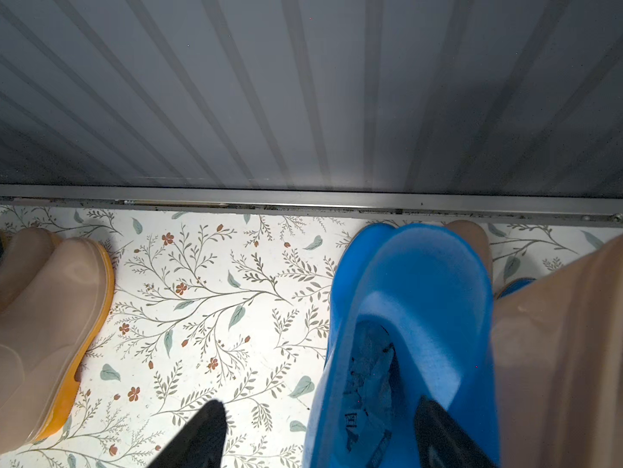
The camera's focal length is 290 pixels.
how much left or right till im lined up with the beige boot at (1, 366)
Probably 33.6 cm left.
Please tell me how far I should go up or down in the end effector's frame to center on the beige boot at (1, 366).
Shift 14.3 cm down.
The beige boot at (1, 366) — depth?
Close to 29.8 cm.
